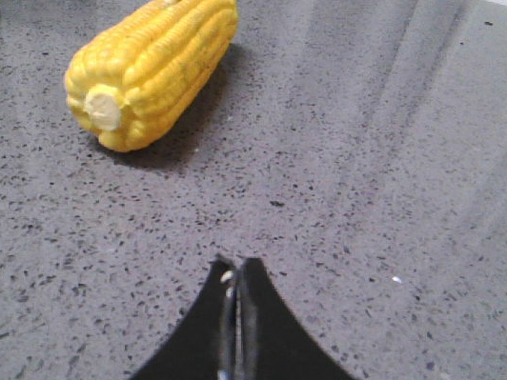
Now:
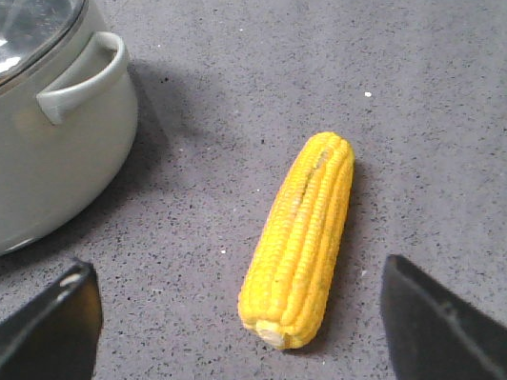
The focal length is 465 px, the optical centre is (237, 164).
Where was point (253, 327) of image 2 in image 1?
[80, 103]
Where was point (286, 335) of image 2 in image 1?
[126, 111]
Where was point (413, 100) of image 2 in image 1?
[299, 22]
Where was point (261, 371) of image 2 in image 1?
[78, 174]
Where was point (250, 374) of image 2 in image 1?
[61, 175]
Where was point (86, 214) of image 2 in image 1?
out of view
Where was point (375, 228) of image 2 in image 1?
[249, 90]
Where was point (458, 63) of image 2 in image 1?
[343, 12]
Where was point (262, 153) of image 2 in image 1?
hidden
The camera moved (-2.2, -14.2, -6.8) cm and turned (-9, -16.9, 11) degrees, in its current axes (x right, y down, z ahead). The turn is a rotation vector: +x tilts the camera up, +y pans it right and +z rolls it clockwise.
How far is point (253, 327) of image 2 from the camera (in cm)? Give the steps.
Match in image 1: (80, 103)
Lens distortion: small
Corrected for the turn = (80, 103) rotated by (9, 16.9, -11) degrees = (205, 50)
Disparity in y = 50 - 327 = -277 px
Pixels from centre = 50 - 164 = -114 px
Depth = (focal length · move down - pixels from centre · move ahead) / disparity = (465 · (-14.2) - (-114) · (-6.8)) / (-277) = (-6603 - 775.2) / (-277) = -7378.2 / (-277) = 26.6 cm
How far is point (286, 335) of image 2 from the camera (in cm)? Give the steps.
Match in image 1: (126, 111)
Lens distortion: small
Corrected for the turn = (126, 111) rotated by (9, 16.9, -11) degrees = (248, 47)
Disparity in y = 47 - 335 = -288 px
Pixels from centre = 47 - 164 = -117 px
Depth = (focal length · move down - pixels from centre · move ahead) / disparity = (465 · (-14.2) - (-117) · (-6.8)) / (-288) = (-6603 - 795.6) / (-288) = -7398.6 / (-288) = 25.7 cm
